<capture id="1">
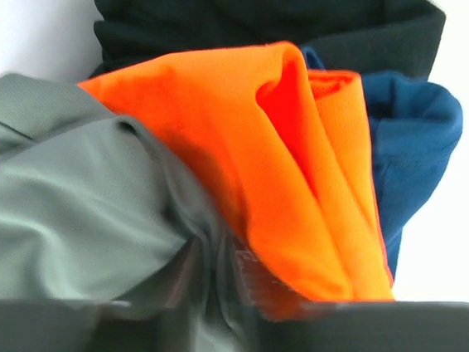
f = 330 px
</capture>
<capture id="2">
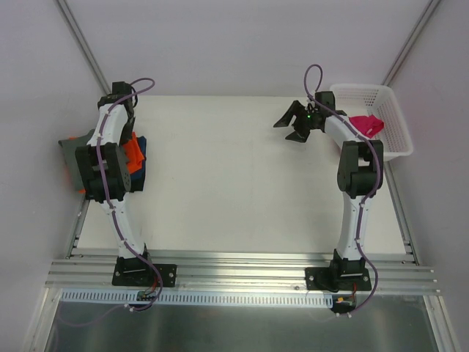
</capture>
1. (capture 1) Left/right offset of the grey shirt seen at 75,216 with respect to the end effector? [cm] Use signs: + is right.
-6.5
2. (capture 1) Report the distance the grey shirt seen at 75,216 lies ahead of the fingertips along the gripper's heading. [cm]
1.0
